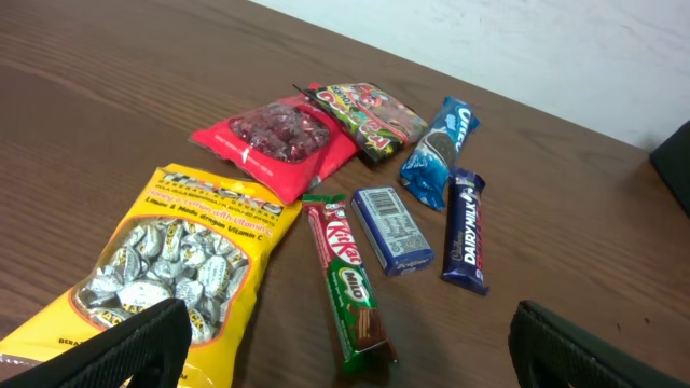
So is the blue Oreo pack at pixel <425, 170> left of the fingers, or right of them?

right

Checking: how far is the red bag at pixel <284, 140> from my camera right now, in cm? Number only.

30.4

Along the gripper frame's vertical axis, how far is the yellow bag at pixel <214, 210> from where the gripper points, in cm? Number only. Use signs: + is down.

+4.5

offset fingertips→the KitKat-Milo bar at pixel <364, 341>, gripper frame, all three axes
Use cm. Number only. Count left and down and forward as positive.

(-1.1, +10.3, +8.2)

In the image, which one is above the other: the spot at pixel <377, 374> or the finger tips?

the finger tips

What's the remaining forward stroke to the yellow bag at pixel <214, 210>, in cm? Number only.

14.3

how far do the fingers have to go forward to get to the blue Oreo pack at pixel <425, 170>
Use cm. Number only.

22.6

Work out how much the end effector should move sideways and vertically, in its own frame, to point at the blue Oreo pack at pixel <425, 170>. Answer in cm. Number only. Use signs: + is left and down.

(-7.1, +4.9)

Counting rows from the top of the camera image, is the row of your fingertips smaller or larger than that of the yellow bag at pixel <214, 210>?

larger

